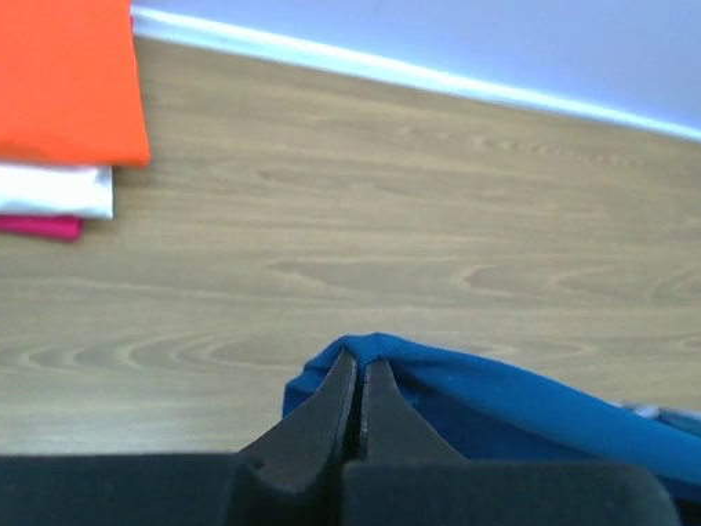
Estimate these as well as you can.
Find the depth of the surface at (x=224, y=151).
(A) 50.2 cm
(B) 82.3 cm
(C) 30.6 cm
(A) 50.2 cm

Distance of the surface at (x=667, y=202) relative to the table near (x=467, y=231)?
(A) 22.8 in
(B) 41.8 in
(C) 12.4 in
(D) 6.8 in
(C) 12.4 in

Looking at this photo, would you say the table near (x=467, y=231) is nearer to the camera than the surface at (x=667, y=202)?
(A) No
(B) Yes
(B) Yes

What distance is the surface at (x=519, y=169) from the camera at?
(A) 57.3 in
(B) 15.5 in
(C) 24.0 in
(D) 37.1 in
(C) 24.0 in

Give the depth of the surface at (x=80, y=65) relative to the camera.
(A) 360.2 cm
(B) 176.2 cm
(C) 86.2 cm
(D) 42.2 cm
(D) 42.2 cm

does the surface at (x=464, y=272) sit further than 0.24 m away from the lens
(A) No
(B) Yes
(B) Yes

